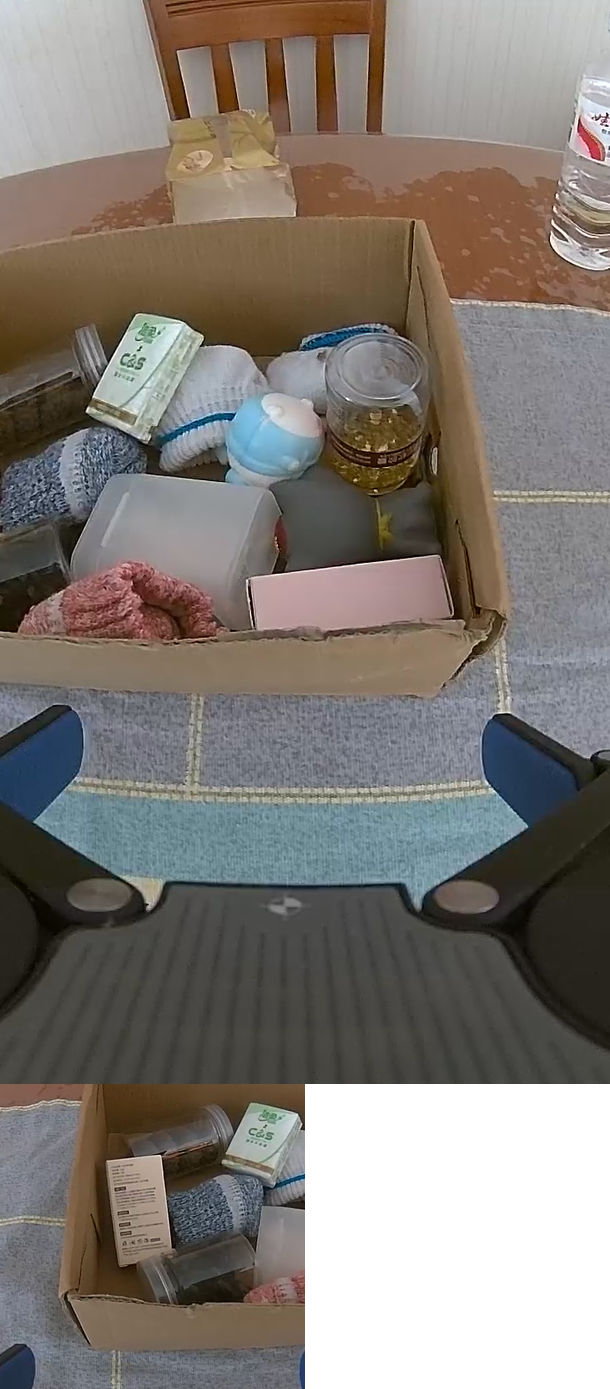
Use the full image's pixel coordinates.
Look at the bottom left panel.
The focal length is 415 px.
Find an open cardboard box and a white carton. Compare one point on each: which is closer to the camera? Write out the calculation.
Open cardboard box: pixel (228, 1318), depth ≈ 21.4 cm
White carton: pixel (139, 1206), depth ≈ 29.5 cm
Compare the depths: 21.4 < 29.5
Answer: open cardboard box
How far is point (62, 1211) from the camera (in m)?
0.338
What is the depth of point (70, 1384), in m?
0.275
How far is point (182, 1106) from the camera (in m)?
0.352
